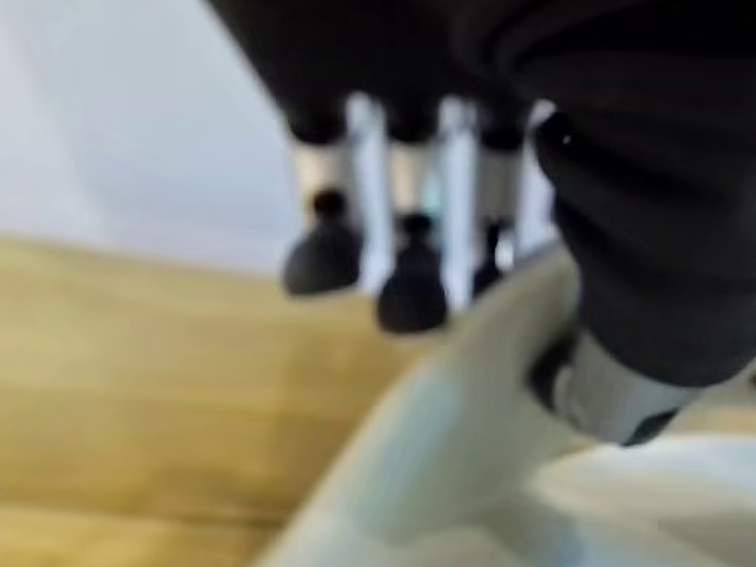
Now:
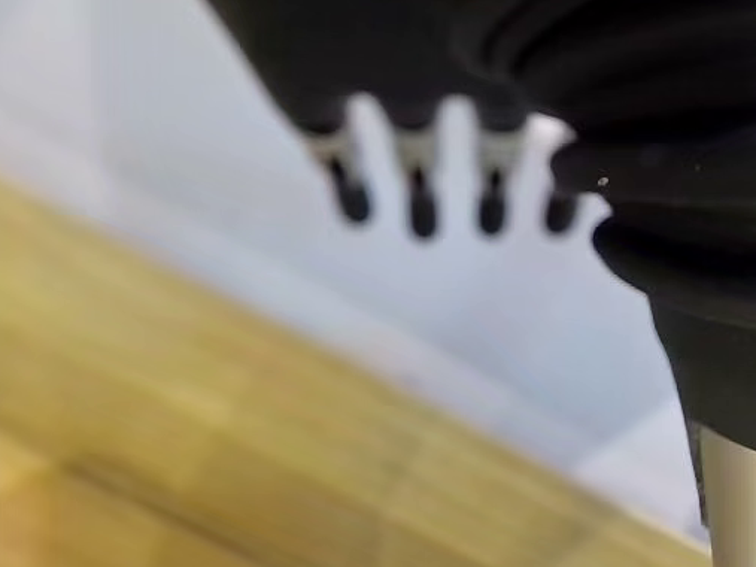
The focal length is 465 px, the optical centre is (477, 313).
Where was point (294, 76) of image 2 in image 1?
on the gripper
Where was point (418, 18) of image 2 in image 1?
on the gripper
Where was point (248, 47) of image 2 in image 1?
on the gripper
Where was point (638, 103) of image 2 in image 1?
on the gripper
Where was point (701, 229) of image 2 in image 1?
on the gripper
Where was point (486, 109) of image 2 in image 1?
on the gripper
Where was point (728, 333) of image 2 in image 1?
on the gripper
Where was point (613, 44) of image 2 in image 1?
on the gripper
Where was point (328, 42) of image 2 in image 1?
on the gripper
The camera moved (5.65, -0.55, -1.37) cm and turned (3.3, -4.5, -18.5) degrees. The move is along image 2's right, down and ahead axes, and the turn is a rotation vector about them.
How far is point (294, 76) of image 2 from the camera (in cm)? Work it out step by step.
Match in image 1: it moves with the camera, so can't triangulate
Depth ≈ 9.6 cm
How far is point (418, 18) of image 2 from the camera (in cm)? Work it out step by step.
Match in image 1: it moves with the camera, so can't triangulate
Depth ≈ 7.9 cm
